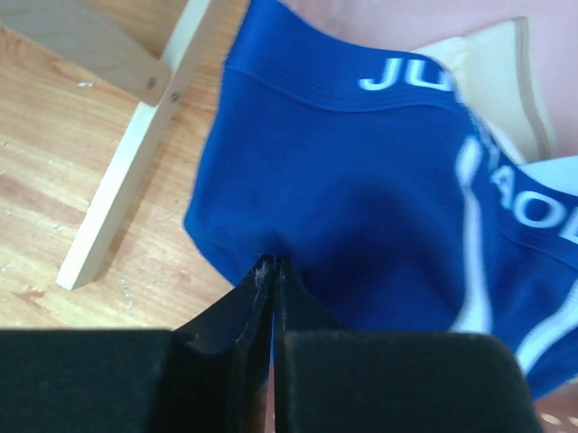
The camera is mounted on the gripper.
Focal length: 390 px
point <199, 270> distance from viewpoint ... 0.25 meters
depth diff point <575, 117> - point <489, 149> ... 0.05 meters
more remote of point <541, 171> and point <199, 77> ... point <199, 77>
d(point <474, 259>, point <541, 171>) ... 0.06 meters
point <504, 267> depth (from camera) ... 0.16 meters
point <199, 77> to point <575, 117> straight line ... 0.22 meters
point <474, 259> depth (from camera) ... 0.15 meters
